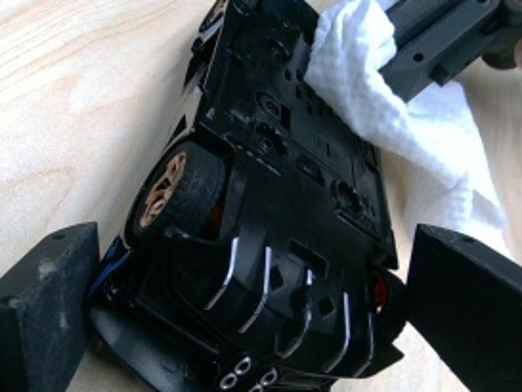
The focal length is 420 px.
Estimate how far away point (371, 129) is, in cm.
11.6
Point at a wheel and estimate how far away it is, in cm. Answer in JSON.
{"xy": [180, 196], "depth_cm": 7.2}
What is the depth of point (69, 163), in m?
0.121
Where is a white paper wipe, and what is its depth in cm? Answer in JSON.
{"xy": [427, 146], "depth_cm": 12.8}
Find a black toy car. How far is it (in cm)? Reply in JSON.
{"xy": [239, 299], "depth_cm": 7.0}
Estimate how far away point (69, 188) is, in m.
0.117
